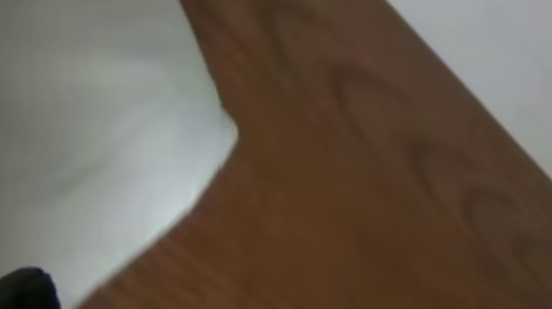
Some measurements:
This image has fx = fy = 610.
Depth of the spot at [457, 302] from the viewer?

22.7 in

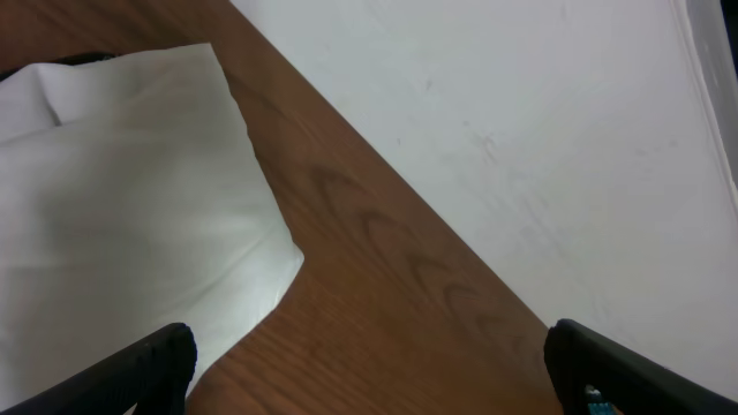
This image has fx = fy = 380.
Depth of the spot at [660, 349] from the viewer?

29.7 in

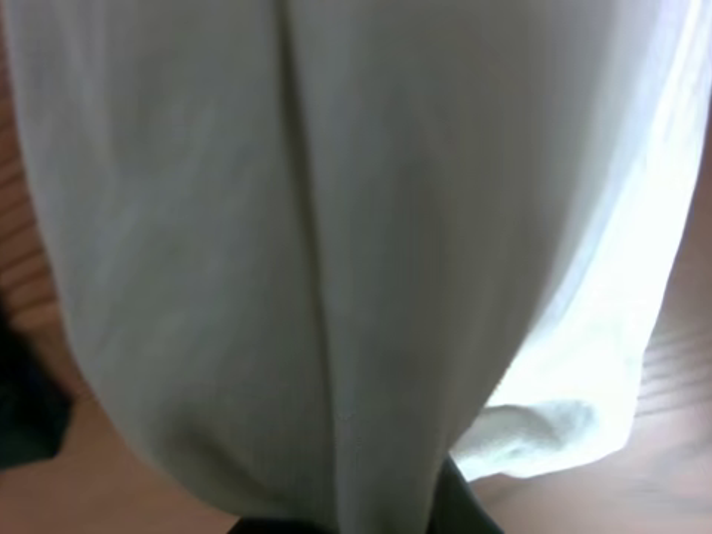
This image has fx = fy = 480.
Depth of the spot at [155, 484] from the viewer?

10.9 in

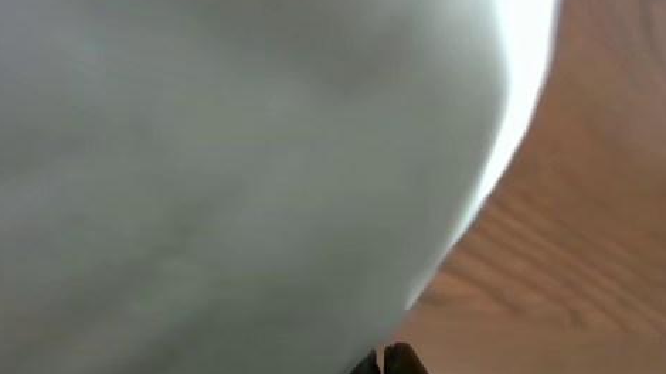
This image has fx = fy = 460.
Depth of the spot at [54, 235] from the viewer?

7.1 in

